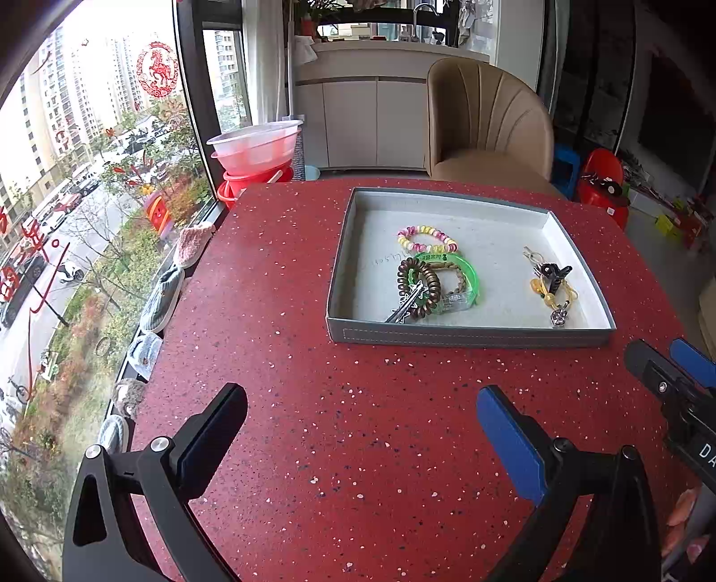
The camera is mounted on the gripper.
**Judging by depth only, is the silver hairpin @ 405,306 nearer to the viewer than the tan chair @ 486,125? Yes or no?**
Yes

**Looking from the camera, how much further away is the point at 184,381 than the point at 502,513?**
70mm

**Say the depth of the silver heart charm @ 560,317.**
237mm

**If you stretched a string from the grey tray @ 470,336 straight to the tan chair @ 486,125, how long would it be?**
1043mm

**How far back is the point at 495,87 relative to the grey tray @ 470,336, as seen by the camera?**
509mm

